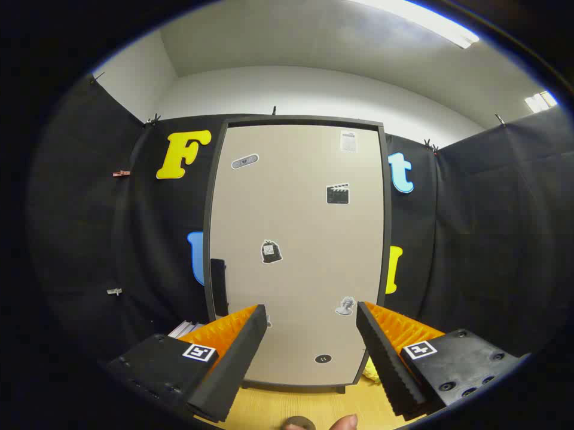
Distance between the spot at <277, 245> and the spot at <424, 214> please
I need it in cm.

101.3 cm

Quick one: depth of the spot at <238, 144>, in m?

0.379 m

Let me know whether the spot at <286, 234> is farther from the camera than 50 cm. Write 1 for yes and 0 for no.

0

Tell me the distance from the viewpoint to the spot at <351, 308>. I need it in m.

0.324 m

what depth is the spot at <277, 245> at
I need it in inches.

13.7 in

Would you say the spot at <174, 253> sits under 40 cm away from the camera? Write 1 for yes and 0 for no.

0

